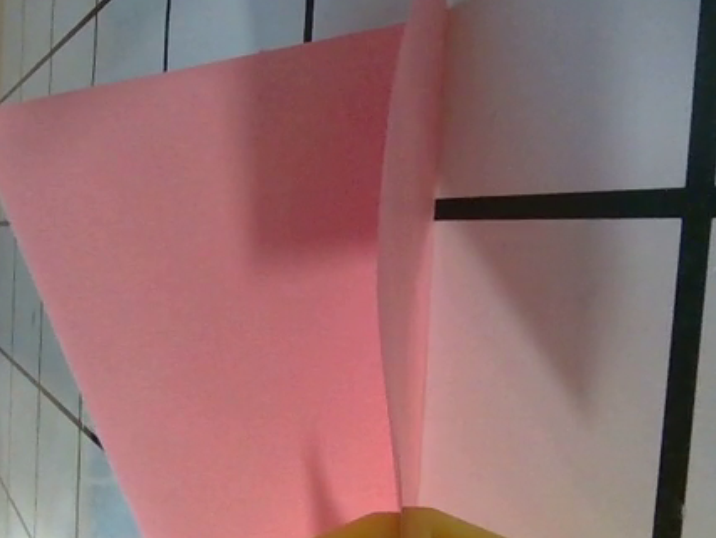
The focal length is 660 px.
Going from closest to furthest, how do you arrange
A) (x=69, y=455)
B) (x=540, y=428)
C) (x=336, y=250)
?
(x=540, y=428)
(x=336, y=250)
(x=69, y=455)

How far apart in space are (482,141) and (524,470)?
0.055 m

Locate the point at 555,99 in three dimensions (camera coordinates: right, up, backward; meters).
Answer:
(0.030, 0.026, -0.102)

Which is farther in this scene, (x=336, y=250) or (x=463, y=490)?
(x=336, y=250)

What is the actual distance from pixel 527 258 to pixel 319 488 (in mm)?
71

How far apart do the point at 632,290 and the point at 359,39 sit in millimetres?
72

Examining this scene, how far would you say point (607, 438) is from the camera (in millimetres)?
91

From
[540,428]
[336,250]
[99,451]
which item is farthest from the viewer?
[99,451]

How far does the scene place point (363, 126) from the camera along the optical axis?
0.429ft

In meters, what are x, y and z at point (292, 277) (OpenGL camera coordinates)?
(-0.013, -0.002, -0.138)

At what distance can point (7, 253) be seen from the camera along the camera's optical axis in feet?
1.701

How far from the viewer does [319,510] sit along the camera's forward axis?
0.466ft

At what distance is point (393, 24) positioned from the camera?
0.135 m

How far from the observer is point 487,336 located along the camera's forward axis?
0.364 feet

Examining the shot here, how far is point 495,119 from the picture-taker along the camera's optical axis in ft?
0.366

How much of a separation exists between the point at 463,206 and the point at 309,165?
0.114ft

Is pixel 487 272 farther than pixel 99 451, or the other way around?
pixel 99 451

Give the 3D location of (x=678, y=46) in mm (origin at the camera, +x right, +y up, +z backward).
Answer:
(42, 29, -86)

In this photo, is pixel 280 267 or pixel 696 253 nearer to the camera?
pixel 696 253

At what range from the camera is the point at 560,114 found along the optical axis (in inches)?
3.96

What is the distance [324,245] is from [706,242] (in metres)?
0.074

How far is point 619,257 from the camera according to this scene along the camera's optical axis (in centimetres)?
9.1
